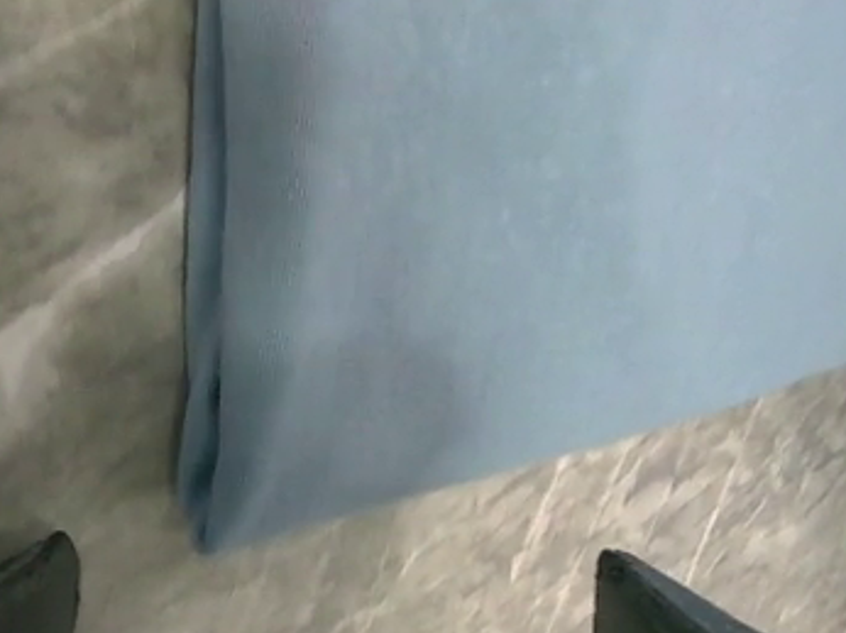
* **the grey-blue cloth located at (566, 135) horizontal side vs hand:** right
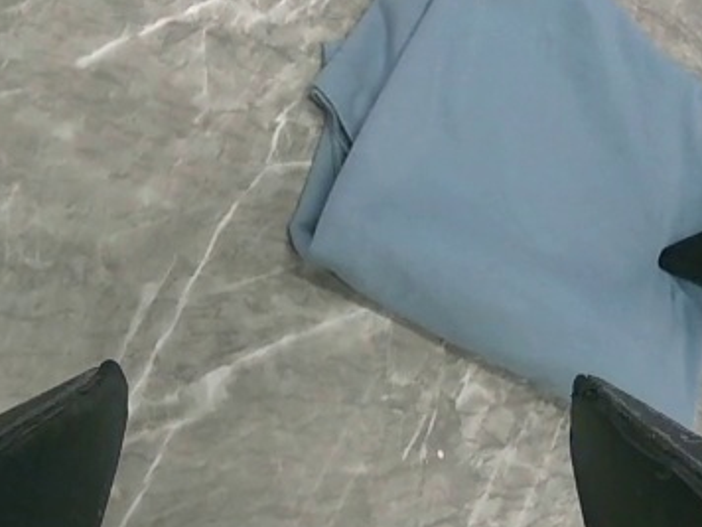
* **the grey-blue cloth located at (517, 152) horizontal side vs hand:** right
